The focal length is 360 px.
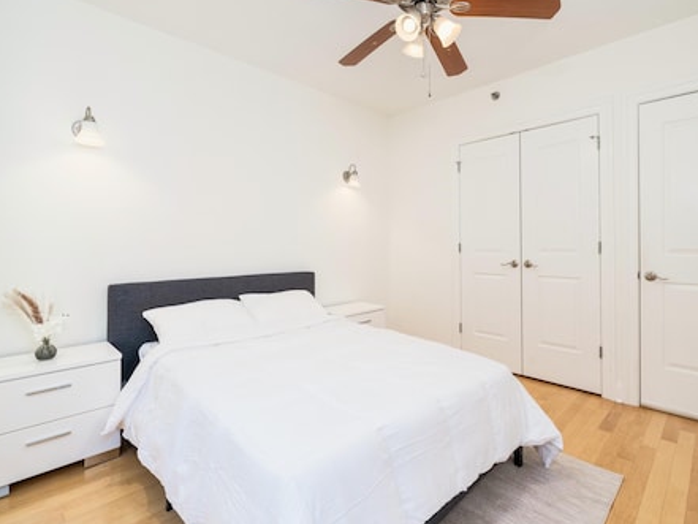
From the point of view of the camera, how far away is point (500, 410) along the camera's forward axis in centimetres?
167

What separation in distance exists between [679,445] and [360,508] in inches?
84.4

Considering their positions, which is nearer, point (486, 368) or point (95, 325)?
point (486, 368)

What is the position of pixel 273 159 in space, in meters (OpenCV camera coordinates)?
(-0.64, -0.91, 3.24)

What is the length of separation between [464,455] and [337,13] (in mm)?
2525

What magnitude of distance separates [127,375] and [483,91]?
362 cm

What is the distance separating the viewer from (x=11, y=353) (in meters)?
2.28

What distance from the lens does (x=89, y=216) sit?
8.05 ft

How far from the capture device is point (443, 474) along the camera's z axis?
140cm

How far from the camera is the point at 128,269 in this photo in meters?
2.62

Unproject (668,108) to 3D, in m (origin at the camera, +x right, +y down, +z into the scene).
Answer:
(2.21, -1.06, 2.22)

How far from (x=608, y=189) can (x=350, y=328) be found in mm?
2202

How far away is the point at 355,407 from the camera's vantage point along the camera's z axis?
1.43 meters

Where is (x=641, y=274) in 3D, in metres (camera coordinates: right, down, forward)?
(2.13, 0.09, 2.42)

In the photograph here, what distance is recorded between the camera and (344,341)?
2347 millimetres

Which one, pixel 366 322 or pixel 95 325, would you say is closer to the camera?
pixel 95 325

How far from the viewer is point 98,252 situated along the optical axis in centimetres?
251

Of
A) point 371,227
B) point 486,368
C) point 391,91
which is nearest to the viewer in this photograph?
point 486,368

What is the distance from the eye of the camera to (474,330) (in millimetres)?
3520

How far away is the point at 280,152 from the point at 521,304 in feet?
8.36

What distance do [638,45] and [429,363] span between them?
8.82ft

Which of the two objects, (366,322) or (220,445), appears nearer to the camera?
(220,445)

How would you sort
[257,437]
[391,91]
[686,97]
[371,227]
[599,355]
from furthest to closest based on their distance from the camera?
[371,227], [391,91], [599,355], [686,97], [257,437]
